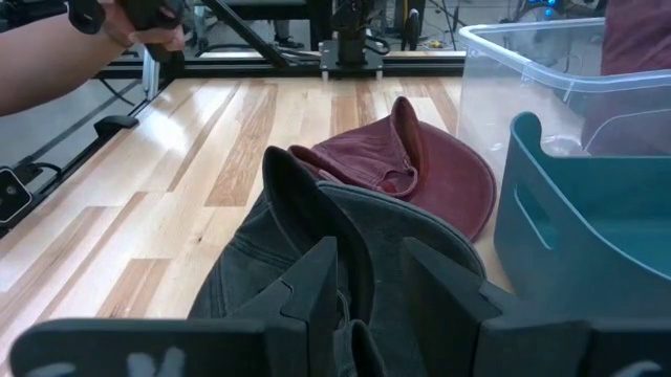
pixel <294, 223> distance from lens (inches):
9.9
depth at pixel <412, 85> (inches):
25.7
more distant of pixel <253, 226> / pixel <235, 21>:
pixel <235, 21>
